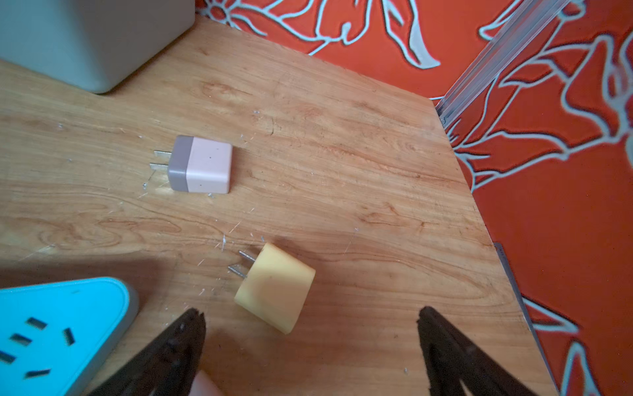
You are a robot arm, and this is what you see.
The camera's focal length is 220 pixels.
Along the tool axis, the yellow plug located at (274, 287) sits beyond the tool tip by 4.4 cm.
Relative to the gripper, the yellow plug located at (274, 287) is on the left.
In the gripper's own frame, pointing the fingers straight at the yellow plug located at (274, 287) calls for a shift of 2.5 cm left and 3.1 cm down.
